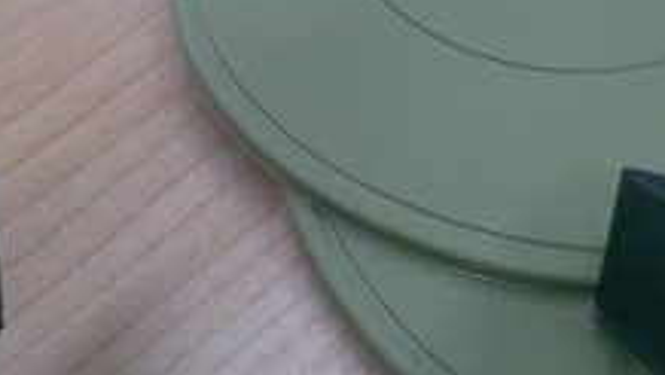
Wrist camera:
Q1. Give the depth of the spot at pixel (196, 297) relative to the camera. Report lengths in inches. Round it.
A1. ~5 inches

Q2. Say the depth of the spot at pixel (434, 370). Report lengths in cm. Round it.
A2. ~9 centimeters

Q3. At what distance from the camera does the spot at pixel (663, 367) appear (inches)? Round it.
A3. ~4 inches

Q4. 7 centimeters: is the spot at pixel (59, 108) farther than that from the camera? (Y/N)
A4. Y

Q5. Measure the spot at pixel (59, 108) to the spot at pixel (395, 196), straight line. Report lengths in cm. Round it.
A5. ~8 centimeters

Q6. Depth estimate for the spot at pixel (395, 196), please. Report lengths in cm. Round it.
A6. ~10 centimeters

